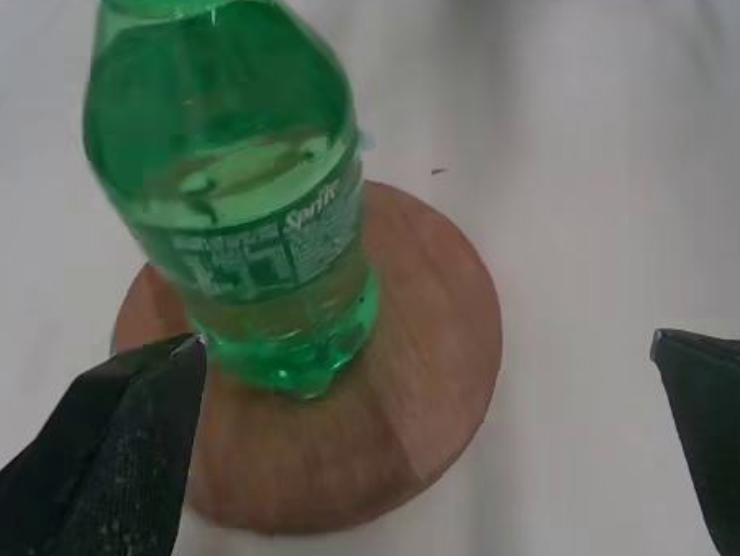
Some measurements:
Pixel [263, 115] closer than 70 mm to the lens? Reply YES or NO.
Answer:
NO.
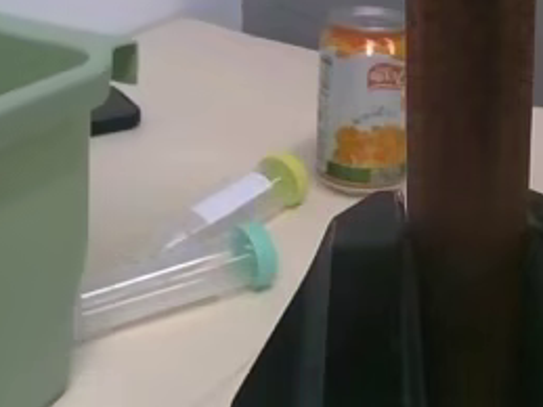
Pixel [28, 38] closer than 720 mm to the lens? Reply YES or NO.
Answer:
YES.
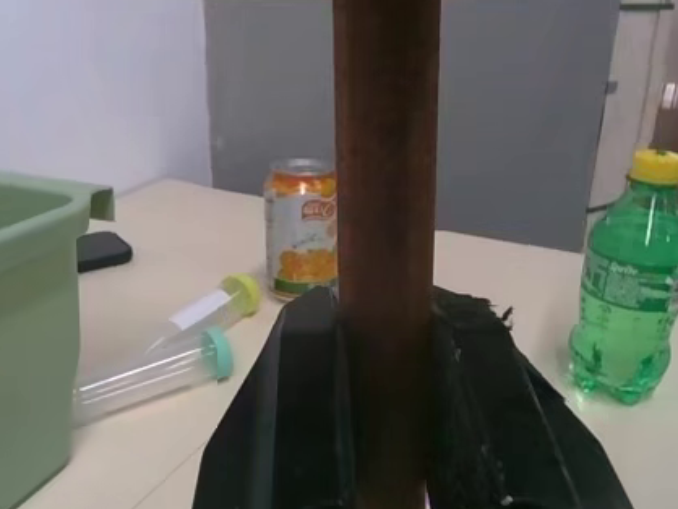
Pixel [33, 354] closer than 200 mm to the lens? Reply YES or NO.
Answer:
NO.
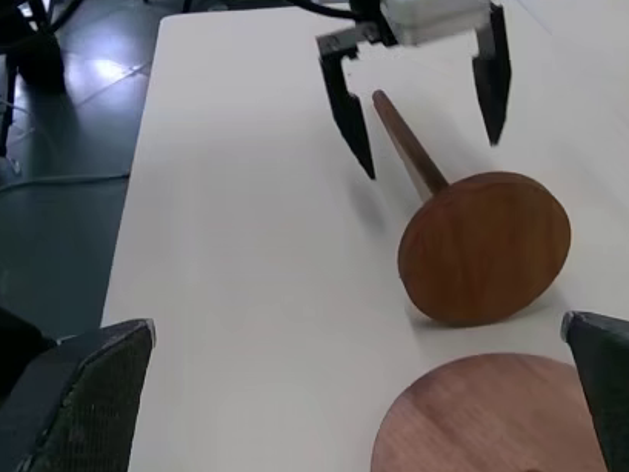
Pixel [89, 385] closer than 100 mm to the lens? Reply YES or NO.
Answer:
YES.
